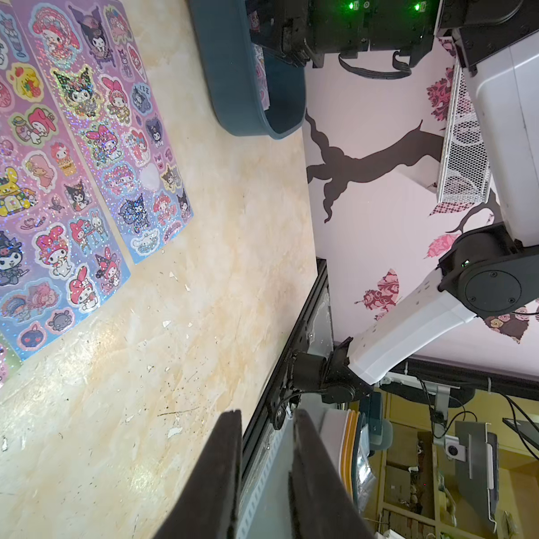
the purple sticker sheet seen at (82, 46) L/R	left
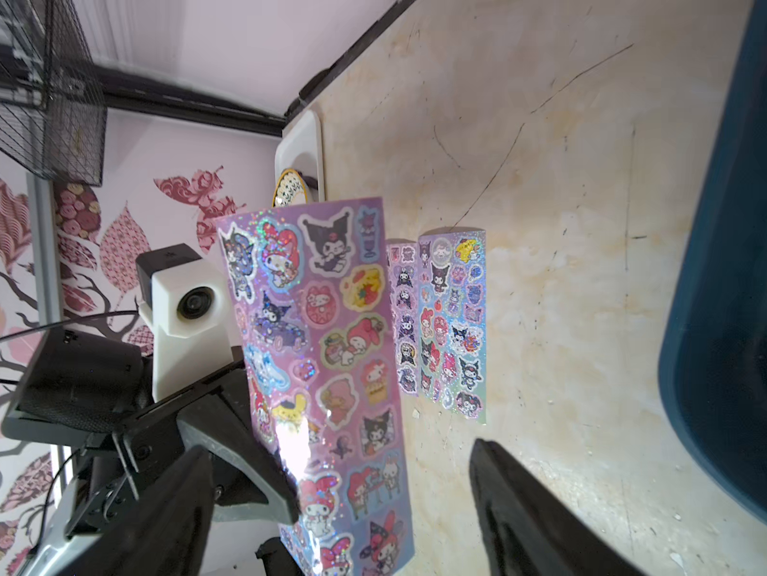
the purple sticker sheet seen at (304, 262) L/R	left
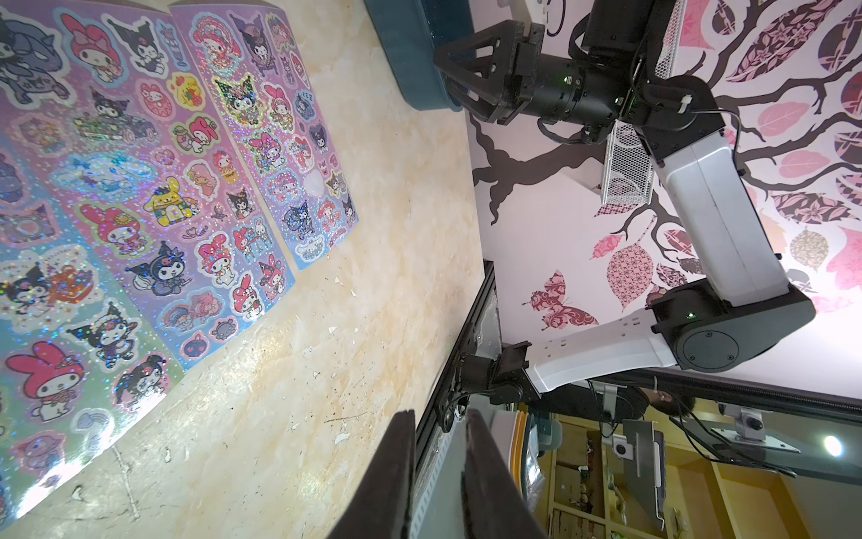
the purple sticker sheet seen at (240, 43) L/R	left
